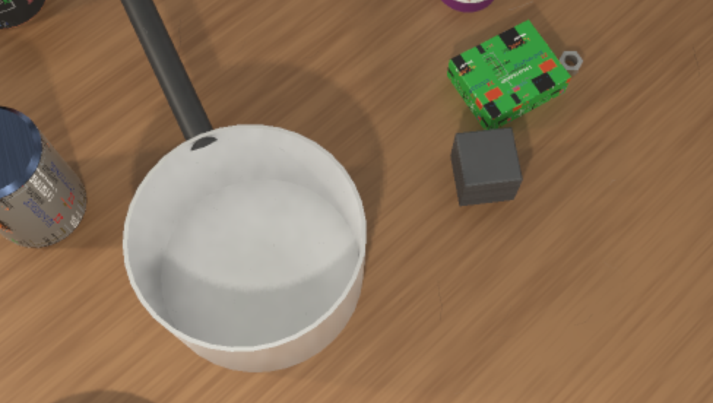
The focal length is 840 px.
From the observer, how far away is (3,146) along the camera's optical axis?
61.1 centimetres

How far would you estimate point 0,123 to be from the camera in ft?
2.028

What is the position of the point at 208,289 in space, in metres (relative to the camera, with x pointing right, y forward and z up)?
(-0.118, 0.681, -0.071)

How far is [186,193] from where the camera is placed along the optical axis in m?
0.682

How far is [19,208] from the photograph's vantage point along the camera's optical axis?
62.4 cm

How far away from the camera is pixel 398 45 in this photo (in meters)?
0.767

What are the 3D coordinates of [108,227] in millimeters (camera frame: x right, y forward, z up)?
(-202, 706, -21)

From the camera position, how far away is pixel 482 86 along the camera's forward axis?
0.718m

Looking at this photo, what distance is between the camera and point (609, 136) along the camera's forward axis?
732 mm

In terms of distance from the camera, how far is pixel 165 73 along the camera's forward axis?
63.9 cm

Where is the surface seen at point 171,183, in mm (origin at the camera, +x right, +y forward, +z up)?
(-140, 652, 14)

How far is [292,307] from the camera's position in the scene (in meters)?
0.675
